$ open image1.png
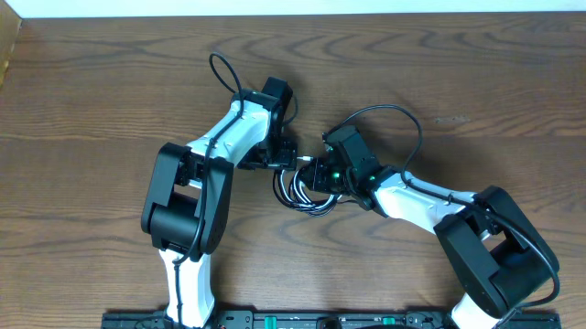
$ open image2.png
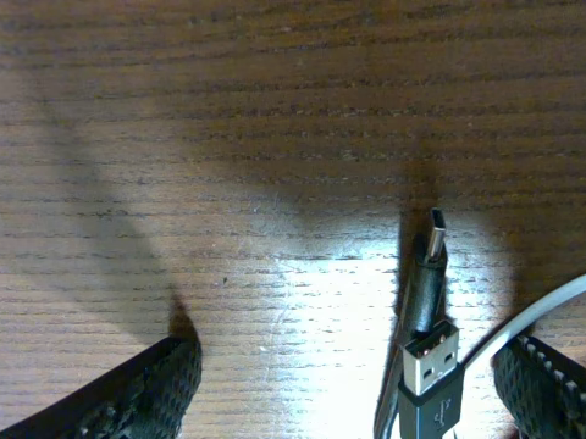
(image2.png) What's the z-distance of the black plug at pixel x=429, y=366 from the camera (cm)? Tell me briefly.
Estimated at 8.5 cm.
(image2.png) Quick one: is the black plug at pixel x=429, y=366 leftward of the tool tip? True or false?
False
